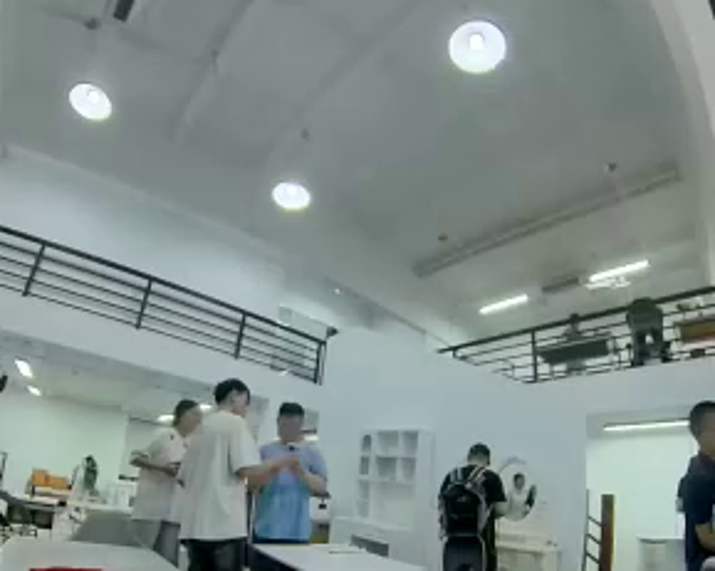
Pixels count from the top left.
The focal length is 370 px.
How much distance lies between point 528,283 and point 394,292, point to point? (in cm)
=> Approx. 293.8 centimeters.
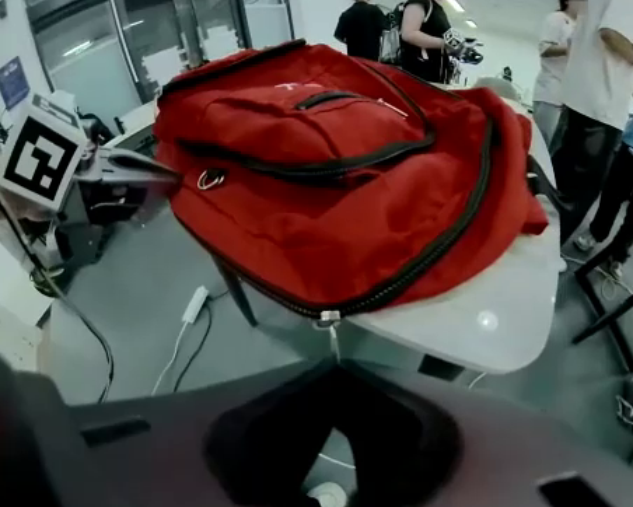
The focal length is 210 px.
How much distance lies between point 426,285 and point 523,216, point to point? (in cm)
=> Approx. 9.0 centimeters.
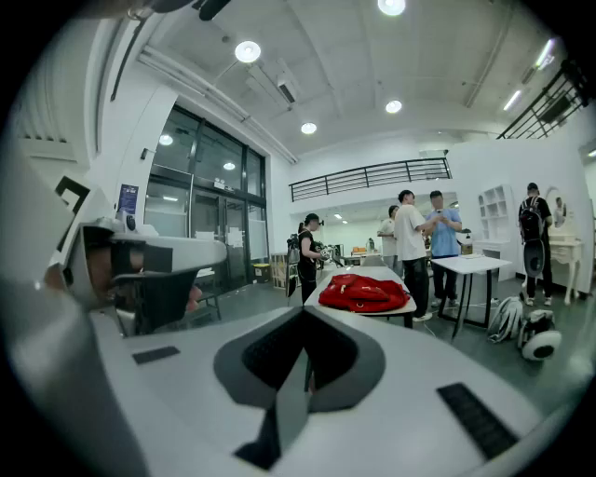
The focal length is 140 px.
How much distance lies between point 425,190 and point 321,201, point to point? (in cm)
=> Approx. 361.0 centimeters.
